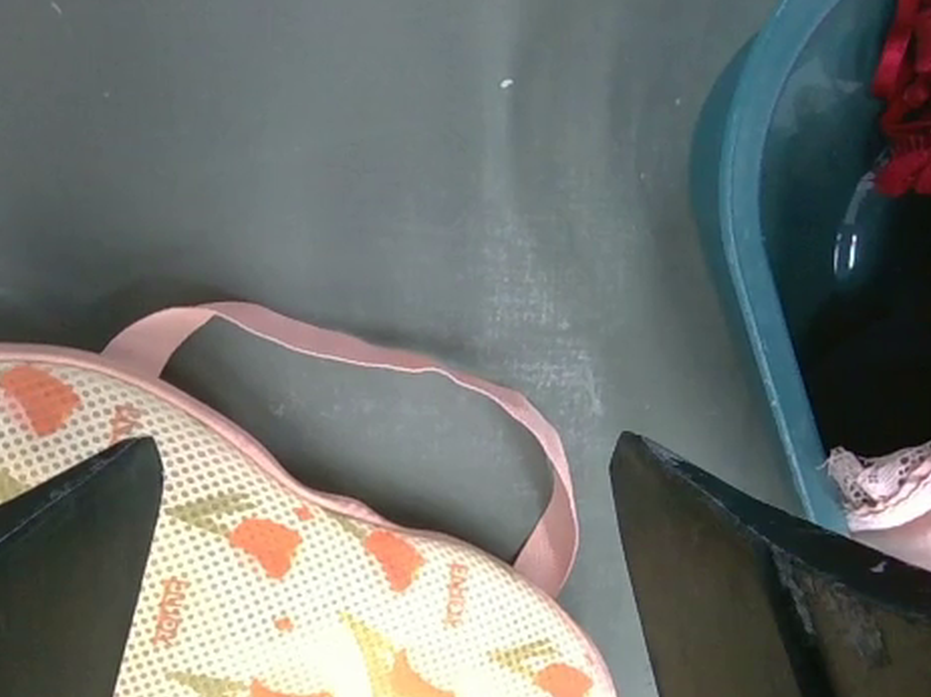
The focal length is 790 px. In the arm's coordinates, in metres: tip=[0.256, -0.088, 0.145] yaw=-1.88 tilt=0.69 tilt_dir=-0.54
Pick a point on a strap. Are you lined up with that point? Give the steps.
Strap: at (391, 359)
Spot straight below the gripper: (317, 337)
Gap right in the image ≈ 0.026 m
Gap up in the image ≈ -0.009 m
Image right, in the arm's axes = (cos(yaw), sin(yaw)) = (cos(-1.88), sin(-1.88)) = (-0.304, -0.953)
Image up, in the arm's axes = (-sin(yaw), cos(yaw)) = (0.953, -0.304)
Move = gap right * image right + gap up * image up = 0.026 * (-0.304, -0.953) + (-0.009) * (0.953, -0.304) = (-0.016, -0.022) m
Goal = tip + move = (0.256, -0.088) + (-0.016, -0.022) = (0.240, -0.110) m
Length of the move = sqrt((-0.016)^2 + (-0.022)^2) = 0.027 m
Lined up (within 0.02 m)? 0.027 >= 0.02, so no
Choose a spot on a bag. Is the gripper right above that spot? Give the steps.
Bag: at (325, 675)
Spot straight below the gripper: (317, 337)
Gap right in the image ≈ -0.004 m
Gap up in the image ≈ -0.107 m
Image right, in the arm's axes = (cos(yaw), sin(yaw)) = (cos(-1.88), sin(-1.88)) = (-0.304, -0.953)
Image up, in the arm's axes = (-sin(yaw), cos(yaw)) = (0.953, -0.304)
Move = gap right * image right + gap up * image up = -0.004 * (-0.304, -0.953) + (-0.107) * (0.953, -0.304) = (-0.101, 0.036) m
Goal = tip + move = (0.256, -0.088) + (-0.101, 0.036) = (0.155, -0.052) m
Length of the move = sqrt((-0.101)^2 + 0.036^2) = 0.107 m
Lined up (within 0.02 m)? 0.107 >= 0.02, so no
